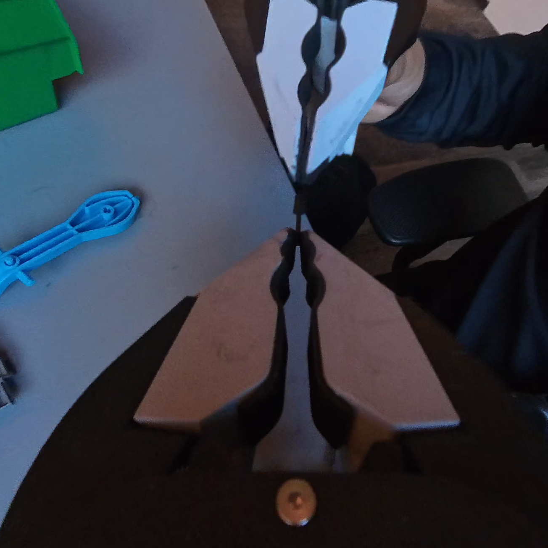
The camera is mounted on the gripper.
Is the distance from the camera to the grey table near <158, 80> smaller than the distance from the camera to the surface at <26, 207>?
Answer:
no
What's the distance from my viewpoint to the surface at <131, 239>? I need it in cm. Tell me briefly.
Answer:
The z-distance from the camera to the surface at <131, 239> is 21.8 cm.
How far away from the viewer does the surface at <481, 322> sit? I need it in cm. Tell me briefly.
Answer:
The surface at <481, 322> lies at roughly 24.1 cm from the camera.
